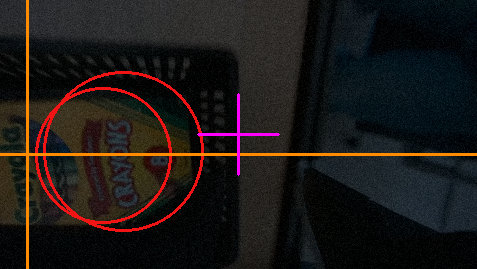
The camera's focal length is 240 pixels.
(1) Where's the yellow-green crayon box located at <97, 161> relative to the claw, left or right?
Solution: Left.
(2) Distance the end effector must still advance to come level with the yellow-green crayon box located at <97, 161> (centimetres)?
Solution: About 2.4 cm.
